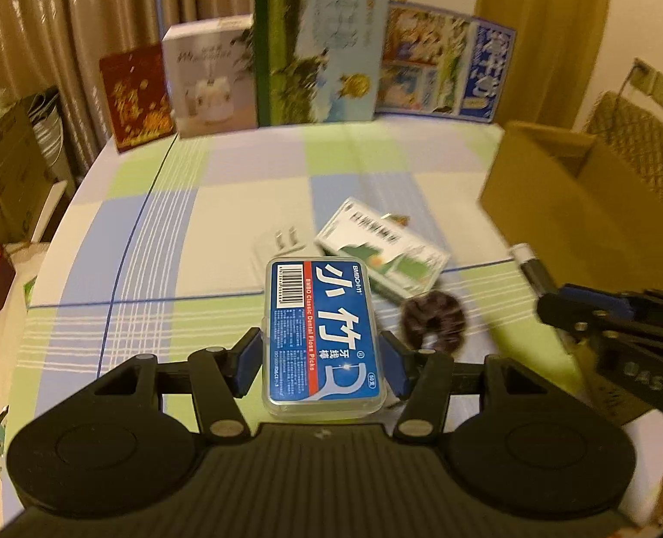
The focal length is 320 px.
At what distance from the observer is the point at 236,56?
37.5 centimetres

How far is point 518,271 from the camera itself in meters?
0.328

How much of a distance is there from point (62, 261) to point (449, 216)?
479 mm

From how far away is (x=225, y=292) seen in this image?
0.939 ft

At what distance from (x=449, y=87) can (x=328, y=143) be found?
0.279 m

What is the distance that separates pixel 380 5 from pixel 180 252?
0.439 m

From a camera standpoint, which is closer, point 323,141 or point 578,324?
point 578,324

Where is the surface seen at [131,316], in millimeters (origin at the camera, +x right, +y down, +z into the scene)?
(-186, 46, 258)

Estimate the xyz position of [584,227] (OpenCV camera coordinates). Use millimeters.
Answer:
(231, -35, 225)

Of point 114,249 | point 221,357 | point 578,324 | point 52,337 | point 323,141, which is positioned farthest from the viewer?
point 323,141

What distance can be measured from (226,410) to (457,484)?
52 millimetres

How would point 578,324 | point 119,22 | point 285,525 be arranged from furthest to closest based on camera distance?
point 119,22 > point 578,324 > point 285,525

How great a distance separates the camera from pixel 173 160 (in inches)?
16.38

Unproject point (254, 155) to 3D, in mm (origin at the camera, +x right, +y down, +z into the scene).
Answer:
(-109, -162, 431)

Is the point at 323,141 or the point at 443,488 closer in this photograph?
the point at 443,488

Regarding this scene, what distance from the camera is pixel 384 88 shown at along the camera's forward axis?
0.507 meters

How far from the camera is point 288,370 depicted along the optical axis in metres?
0.130

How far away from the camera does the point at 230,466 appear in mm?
49

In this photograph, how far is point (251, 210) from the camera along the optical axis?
1.174 ft

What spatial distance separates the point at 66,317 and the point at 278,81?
0.426 m

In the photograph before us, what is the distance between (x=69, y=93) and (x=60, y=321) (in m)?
1.294

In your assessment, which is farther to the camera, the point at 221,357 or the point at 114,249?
the point at 114,249

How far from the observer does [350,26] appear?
0.375 meters
